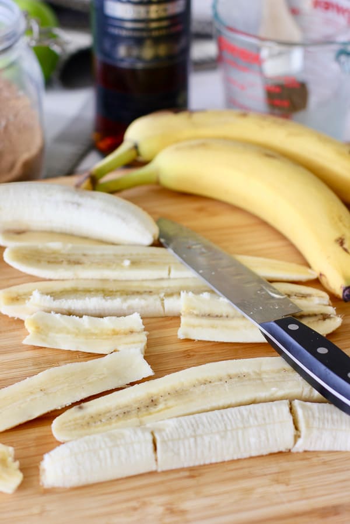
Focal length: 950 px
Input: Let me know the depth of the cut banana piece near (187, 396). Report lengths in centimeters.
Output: It's 51.7 cm away.
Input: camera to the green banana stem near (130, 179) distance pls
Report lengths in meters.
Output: 0.675 m.
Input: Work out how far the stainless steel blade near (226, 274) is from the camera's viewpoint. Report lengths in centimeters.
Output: Somewhere near 59.2 cm.
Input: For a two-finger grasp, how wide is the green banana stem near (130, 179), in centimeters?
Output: Around 1.1 cm across.
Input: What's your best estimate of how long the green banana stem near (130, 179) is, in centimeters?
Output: It's about 4.6 cm long.
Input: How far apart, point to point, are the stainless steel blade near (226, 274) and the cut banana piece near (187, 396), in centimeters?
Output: approx 10.2 cm
